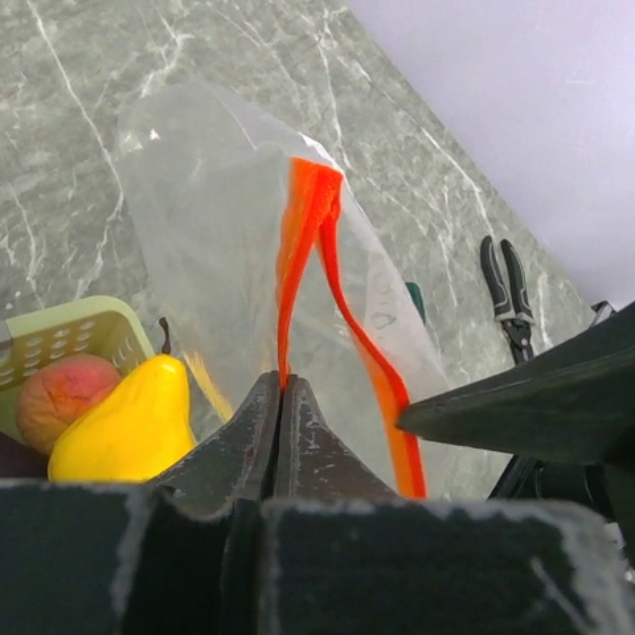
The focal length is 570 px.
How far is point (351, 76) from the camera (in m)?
0.641
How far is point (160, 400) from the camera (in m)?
0.281
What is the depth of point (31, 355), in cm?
31.9
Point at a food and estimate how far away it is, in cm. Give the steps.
Location: (72, 382)
Endpoints: (21, 433), (97, 357)
Span in the image = √((97 − 21)² + (433 − 357)²) = 107 px
Physical span ≈ 5.7 cm
Distance = focal length × physical span ÷ span in the image = 570 × 5.7 ÷ 107 = 30.4 cm
